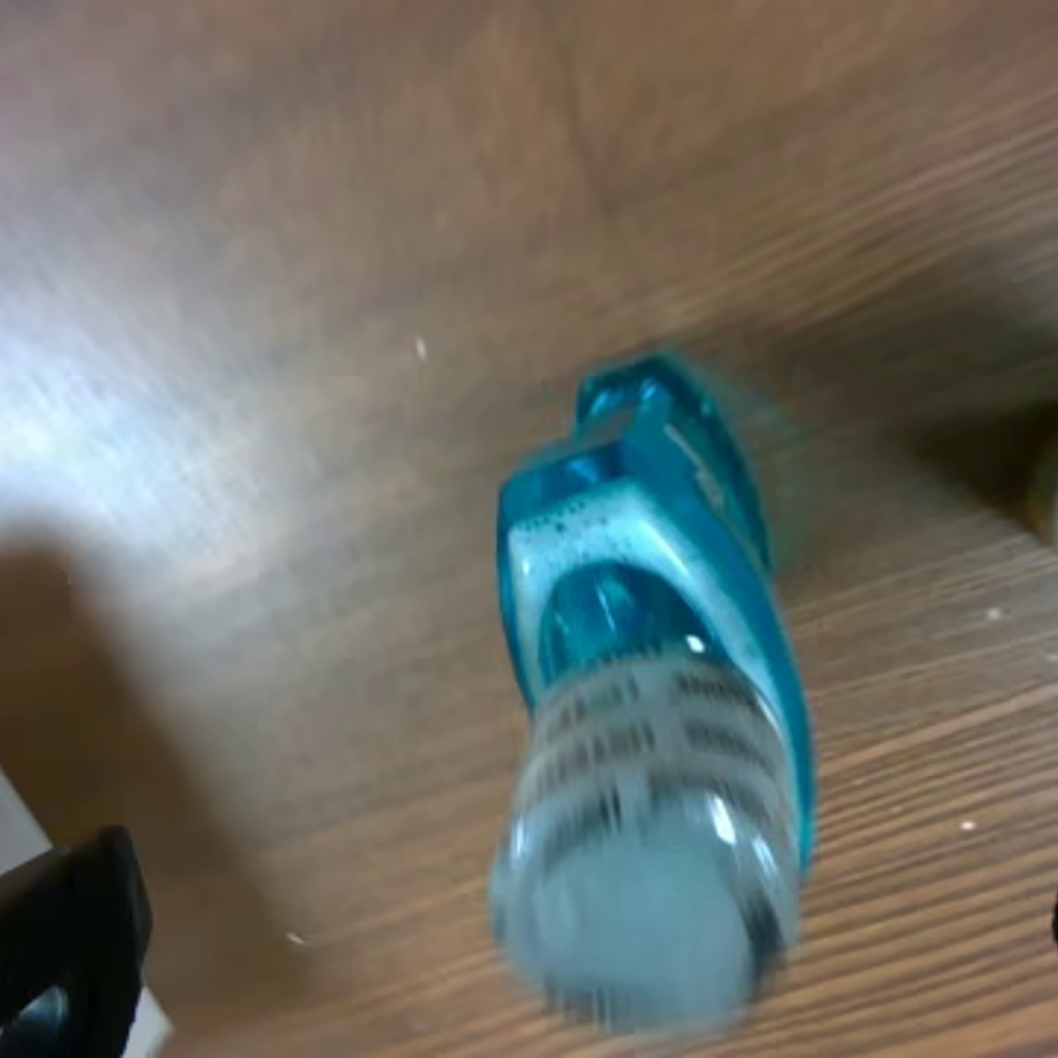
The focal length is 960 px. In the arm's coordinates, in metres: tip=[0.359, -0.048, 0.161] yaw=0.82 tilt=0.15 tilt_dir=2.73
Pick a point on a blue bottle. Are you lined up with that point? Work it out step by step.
Blue bottle: at (656, 836)
Going straight down, the gripper lands at: (624, 875)
Offset right in the picture ~ 0.003 m
Offset up in the picture ~ 0.006 m
Picture right, in the arm's axes = (cos(yaw), sin(yaw)) = (cos(0.82), sin(0.82)) = (0.682, 0.731)
Picture up, in the arm's axes = (-sin(yaw), cos(yaw)) = (-0.731, 0.682)
Move = offset right * picture right + offset up * picture up = 0.003 * (0.682, 0.731) + 0.006 * (-0.731, 0.682) = (-0.002, 0.006) m
New position = tip + move = (0.359, -0.048) + (-0.002, 0.006) = (0.357, -0.042) m
Length of the move = sqrt((-0.002)**2 + 0.006**2) = 0.006 m
Lined up (within 0.02 m)? 0.006 < 0.02, so yes
